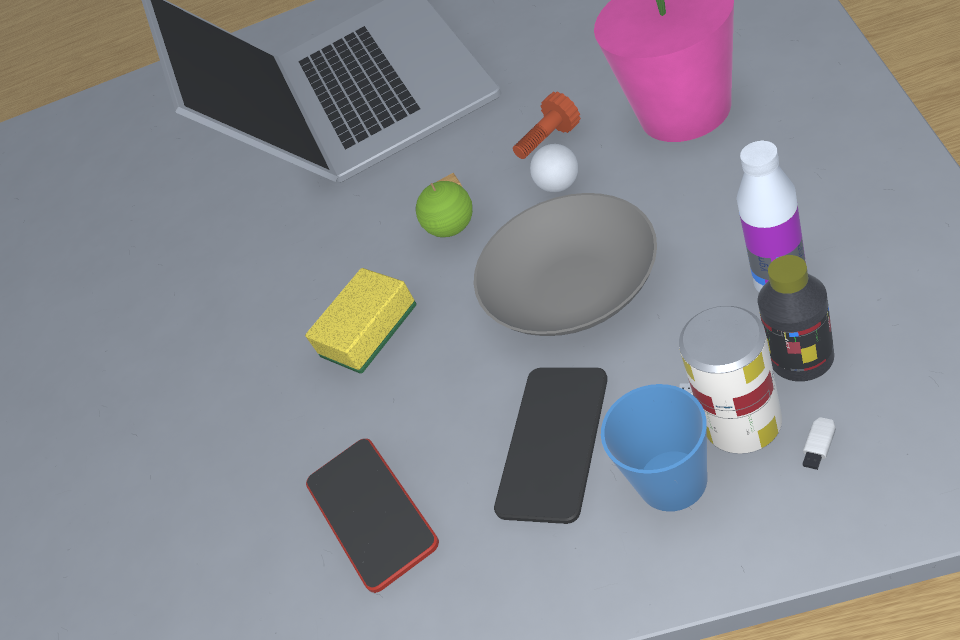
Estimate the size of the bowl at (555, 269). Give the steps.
Real span ≈ 18.7 cm
Opposite edges: (482, 306), (650, 222)
Span in the image = √((650 - 482)² + (306 - 222)²) = 188 px
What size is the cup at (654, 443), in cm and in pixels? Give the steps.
Real span ≈ 10.0 cm
Opposite edges: (654, 384), (654, 507)
Span in the image = 507 - 384 = 123 px
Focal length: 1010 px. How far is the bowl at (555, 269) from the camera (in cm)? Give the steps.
Distance = focal length × real span / span in the image = 1010 × 18.7 / 188 = 100.5 cm
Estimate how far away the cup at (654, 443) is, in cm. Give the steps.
Distance = focal length × real span / span in the image = 1010 × 10.0 / 123 = 82.1 cm
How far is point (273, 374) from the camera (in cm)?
109.9
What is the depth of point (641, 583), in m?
0.804
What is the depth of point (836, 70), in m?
1.114
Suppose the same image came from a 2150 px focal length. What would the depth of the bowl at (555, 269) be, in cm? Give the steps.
Distance = focal length × real span / span in the image = 2150 × 18.7 / 188 = 213.9 cm
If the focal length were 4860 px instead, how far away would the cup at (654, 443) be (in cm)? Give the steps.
Distance = focal length × real span / span in the image = 4860 × 10.0 / 123 = 395.1 cm
